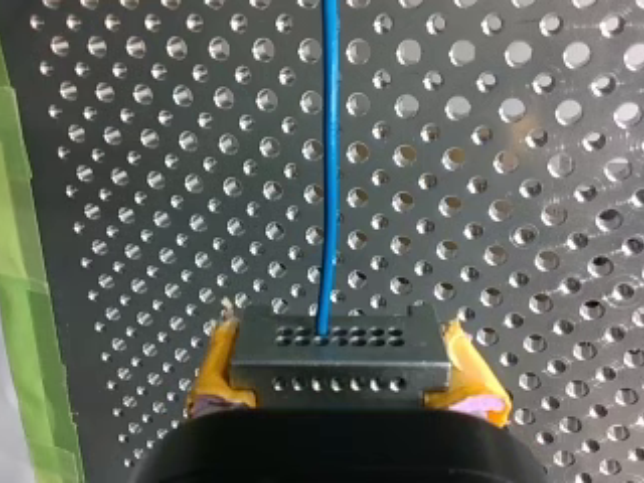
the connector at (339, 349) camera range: 11.3 centimeters
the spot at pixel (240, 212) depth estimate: 28.6 centimeters
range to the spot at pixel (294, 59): 24.9 centimeters
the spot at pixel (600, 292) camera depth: 24.7 centimeters
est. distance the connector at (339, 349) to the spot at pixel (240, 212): 18.1 centimeters
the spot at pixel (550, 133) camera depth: 22.9 centimeters
